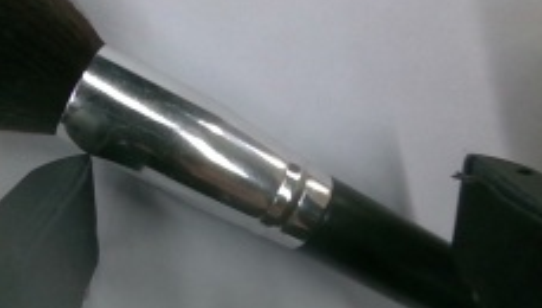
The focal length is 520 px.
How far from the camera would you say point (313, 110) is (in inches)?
4.54

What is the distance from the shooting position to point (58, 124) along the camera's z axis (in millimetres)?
88

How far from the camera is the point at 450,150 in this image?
123 mm

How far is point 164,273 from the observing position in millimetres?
109

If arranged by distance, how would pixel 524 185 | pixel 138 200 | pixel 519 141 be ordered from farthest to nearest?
pixel 519 141 > pixel 138 200 > pixel 524 185

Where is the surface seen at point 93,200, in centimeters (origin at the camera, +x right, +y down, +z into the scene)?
(-3.0, 0.8, 8.4)

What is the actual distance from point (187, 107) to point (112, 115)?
0.014 m

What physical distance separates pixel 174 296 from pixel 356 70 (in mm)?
64

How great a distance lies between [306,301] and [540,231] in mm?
56

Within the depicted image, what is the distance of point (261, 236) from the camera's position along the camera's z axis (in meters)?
0.108

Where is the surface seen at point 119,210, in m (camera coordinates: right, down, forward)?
(-0.032, 0.012, 0.106)

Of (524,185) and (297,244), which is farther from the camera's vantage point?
(297,244)

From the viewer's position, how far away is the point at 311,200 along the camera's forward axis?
0.104 metres

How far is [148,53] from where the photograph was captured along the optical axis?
106mm

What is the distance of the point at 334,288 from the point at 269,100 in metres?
0.045

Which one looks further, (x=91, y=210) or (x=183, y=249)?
(x=183, y=249)

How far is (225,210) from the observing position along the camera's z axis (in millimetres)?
101
